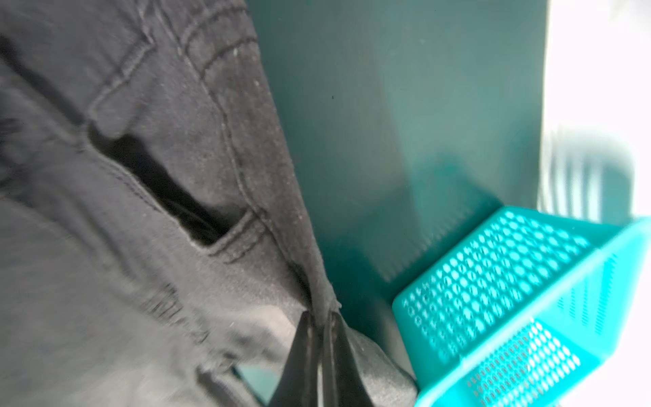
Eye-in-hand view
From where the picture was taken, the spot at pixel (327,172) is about 0.195m away.
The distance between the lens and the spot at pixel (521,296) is 0.198m.
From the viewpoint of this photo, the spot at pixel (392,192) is 0.224m away.
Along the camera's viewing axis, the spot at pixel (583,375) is 0.346m out.
